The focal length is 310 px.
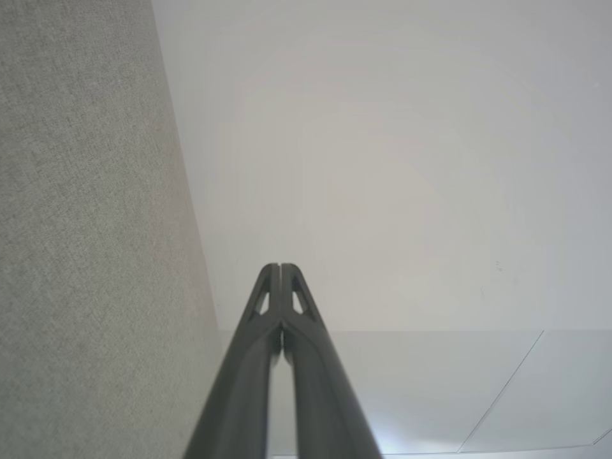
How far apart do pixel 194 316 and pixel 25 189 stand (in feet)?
0.88

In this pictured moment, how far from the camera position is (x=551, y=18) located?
412 mm

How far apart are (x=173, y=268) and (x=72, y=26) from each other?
21.7 cm

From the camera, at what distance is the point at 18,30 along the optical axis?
13.0 cm

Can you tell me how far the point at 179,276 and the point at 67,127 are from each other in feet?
0.64

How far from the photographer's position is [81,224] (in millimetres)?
179

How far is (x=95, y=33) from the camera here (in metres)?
0.19

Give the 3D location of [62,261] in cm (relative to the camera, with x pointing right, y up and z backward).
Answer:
(-13.8, -1.9, -16.5)

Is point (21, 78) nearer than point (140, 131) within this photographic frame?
Yes

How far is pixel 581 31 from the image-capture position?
0.42 m

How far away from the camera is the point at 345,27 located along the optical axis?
0.41 m

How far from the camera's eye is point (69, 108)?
0.17 metres

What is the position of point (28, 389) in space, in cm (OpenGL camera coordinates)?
(-14.1, -8.2, -14.5)

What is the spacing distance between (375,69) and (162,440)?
19.54 inches

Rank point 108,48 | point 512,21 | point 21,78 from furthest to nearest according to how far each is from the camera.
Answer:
1. point 512,21
2. point 108,48
3. point 21,78

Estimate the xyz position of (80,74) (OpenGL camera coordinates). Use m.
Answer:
(-0.138, 0.095, -0.174)

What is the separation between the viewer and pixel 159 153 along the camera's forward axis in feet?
0.93

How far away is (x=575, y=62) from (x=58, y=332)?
648 millimetres

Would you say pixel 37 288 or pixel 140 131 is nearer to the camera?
pixel 37 288

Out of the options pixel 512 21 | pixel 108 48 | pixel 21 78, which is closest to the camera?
pixel 21 78

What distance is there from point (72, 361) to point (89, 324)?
22mm

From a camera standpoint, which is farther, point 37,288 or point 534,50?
point 534,50

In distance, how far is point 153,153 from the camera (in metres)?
0.27
